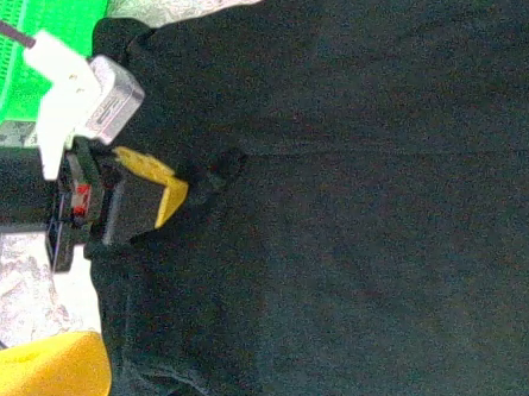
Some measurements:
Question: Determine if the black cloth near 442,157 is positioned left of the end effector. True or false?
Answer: False.

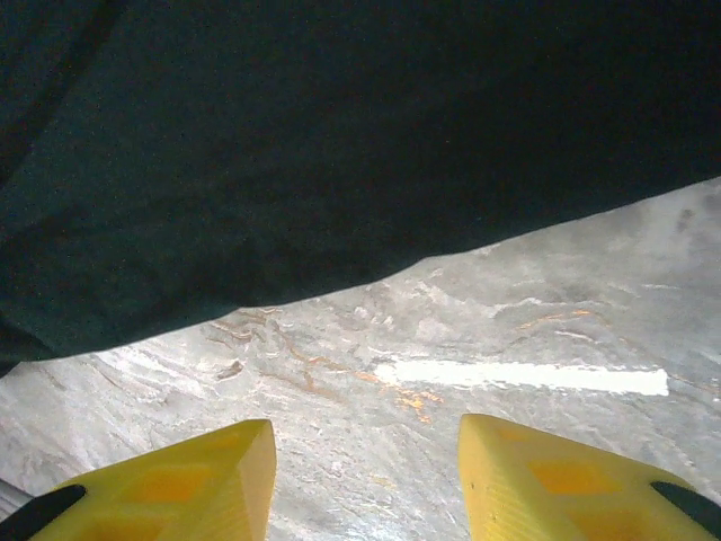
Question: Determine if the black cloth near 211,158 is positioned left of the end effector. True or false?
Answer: True.

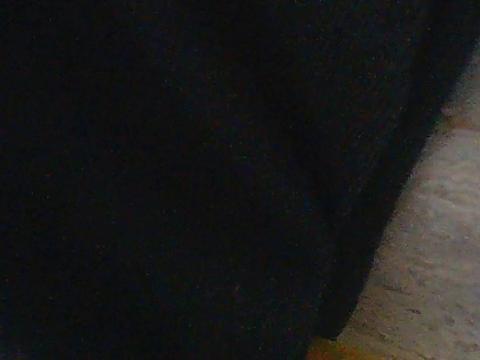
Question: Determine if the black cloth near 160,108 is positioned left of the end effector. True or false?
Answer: True.

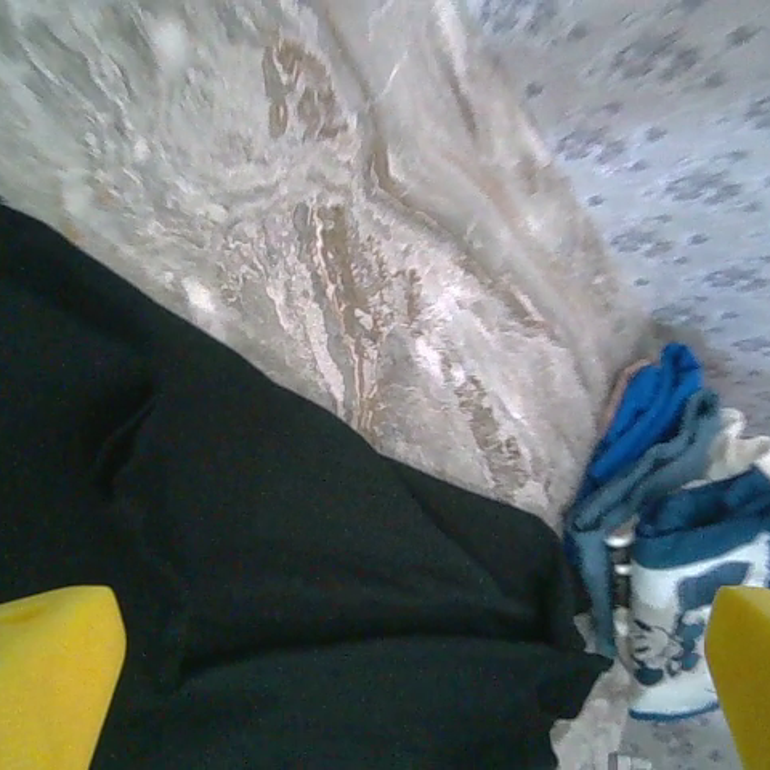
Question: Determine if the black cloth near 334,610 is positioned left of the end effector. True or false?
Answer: True.

